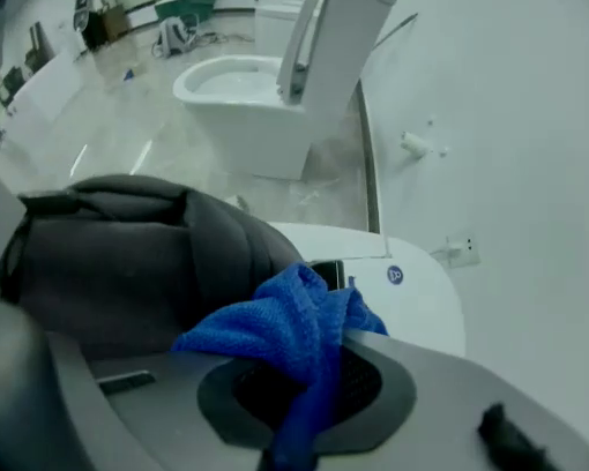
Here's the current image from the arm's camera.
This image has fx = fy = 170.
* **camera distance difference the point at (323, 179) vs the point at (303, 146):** 28 centimeters
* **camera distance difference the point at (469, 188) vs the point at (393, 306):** 14 centimeters
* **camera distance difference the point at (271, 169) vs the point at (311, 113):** 32 centimeters
